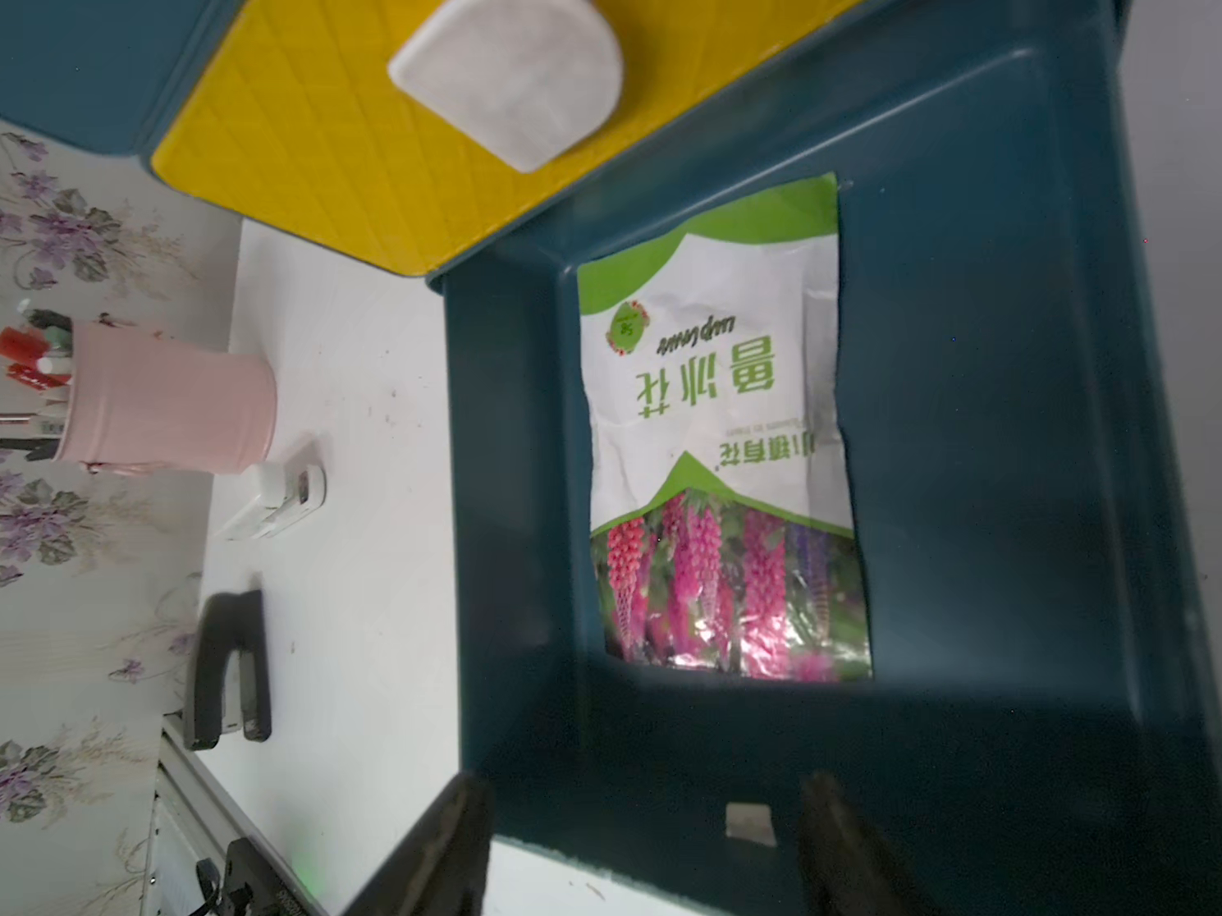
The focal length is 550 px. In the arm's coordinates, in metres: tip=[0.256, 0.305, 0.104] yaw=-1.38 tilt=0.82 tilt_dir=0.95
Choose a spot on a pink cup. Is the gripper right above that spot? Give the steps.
Pink cup: pixel (170, 405)
Going straight down, the gripper lands at: (813, 692)
Gap right in the image: about -0.424 m
Gap up in the image: about 0.130 m
Image right, in the arm's axes = (cos(yaw), sin(yaw)) = (cos(-1.38), sin(-1.38)) = (0.190, -0.982)
Image up, in the arm's axes = (-sin(yaw), cos(yaw)) = (0.982, 0.190)
Move = gap right * image right + gap up * image up = -0.424 * (0.190, -0.982) + 0.130 * (0.982, 0.190) = (0.047, 0.441) m
New position = tip + move = (0.256, 0.305) + (0.047, 0.441) = (0.303, 0.746) m
Distance to move = sqrt(0.047^2 + 0.441^2) = 0.443 m
Lined up (within 0.02 m)? 0.443 >= 0.02, so no
